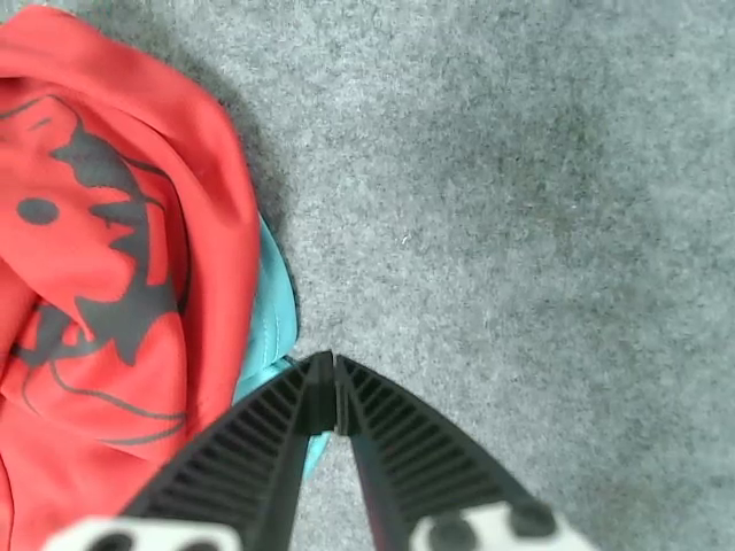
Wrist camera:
<question>How far does point column 422, row 333 lie from the point of view of this shot (inches)?</question>
<answer>Close to 9.1 in.</answer>
<question>Taking 20 in as the threshold, is the teal shirt at column 272, row 327 beyond it from the camera?</question>
<answer>No</answer>
<question>Need depth of the red shirt at column 105, row 288 from the camera. [inches]</question>
<answer>Looks like 6.4 in.</answer>
<question>Estimate the distance between the camera and point column 722, row 403. [inches]</question>
<answer>Somewhere near 9.0 in.</answer>
